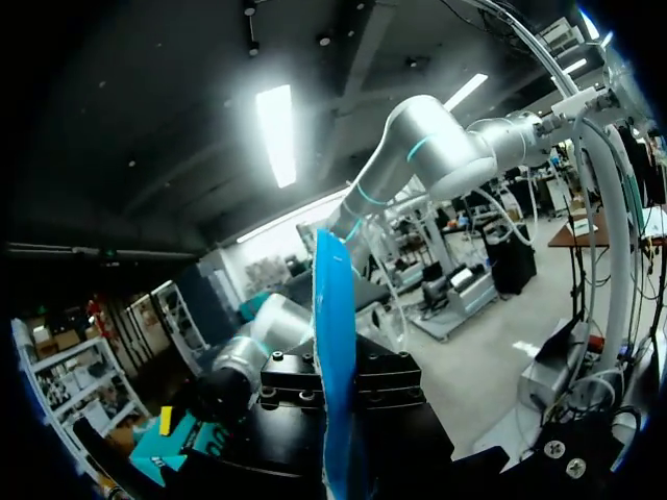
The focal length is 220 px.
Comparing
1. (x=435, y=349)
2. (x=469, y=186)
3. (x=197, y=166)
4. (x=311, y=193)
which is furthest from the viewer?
(x=311, y=193)

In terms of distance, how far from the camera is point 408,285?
3.191 m

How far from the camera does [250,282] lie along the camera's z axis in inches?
184.70

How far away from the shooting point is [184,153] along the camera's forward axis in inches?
87.68

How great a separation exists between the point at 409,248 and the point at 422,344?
2582 mm

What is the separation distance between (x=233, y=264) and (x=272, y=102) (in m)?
4.069

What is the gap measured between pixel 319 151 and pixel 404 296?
309.0 cm

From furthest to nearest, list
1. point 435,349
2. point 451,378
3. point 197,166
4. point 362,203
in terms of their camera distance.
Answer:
point 197,166, point 435,349, point 451,378, point 362,203

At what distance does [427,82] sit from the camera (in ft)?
7.762

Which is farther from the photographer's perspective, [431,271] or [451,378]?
[431,271]

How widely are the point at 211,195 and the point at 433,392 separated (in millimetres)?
4608

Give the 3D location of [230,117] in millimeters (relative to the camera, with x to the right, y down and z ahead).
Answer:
(-1379, -1758, 2133)

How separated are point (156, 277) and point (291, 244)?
3.320m

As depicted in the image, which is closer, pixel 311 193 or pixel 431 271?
pixel 431 271

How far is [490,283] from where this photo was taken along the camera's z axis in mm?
1672

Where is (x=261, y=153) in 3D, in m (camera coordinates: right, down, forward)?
(-1.333, -1.733, 3.280)

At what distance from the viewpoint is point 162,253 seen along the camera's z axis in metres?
3.587

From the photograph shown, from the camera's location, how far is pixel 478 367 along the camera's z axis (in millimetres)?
1114

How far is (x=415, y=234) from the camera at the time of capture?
3.928m

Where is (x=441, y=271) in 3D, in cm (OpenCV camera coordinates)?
(111.2, 16.9, 223.5)

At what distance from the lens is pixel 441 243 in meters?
1.939

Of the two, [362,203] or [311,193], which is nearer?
[362,203]

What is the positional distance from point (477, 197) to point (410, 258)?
232.0 cm
